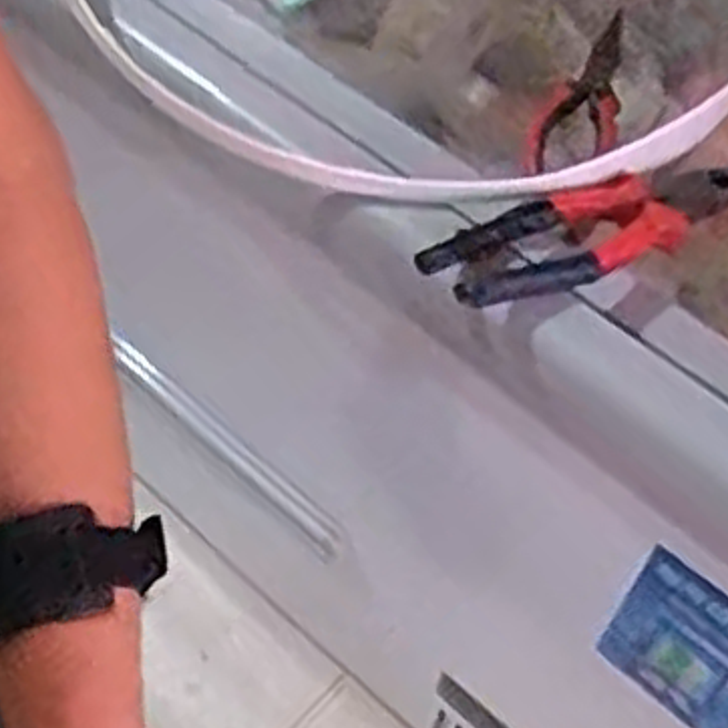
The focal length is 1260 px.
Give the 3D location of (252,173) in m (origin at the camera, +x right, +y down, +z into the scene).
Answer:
(-0.066, -0.112, 0.739)

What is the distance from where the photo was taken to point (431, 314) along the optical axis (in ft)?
2.292

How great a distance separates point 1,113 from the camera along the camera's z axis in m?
0.413

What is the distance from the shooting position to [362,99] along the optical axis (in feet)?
2.466

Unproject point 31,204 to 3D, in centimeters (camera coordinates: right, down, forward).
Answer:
(-11.3, -5.4, 41.9)

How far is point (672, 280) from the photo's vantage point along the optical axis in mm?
859

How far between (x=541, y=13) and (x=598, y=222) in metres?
0.368

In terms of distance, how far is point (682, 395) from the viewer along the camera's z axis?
0.639 metres

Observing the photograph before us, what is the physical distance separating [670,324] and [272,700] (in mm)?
827

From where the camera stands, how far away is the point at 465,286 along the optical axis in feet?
2.104

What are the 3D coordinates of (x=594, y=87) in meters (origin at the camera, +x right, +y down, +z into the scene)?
(0.134, -0.163, 0.757)

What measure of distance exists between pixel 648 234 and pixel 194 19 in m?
0.308

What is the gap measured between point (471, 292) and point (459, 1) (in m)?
0.405

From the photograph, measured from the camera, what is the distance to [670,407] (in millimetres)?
631

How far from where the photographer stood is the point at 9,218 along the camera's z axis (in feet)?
1.363

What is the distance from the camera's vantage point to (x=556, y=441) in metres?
0.701
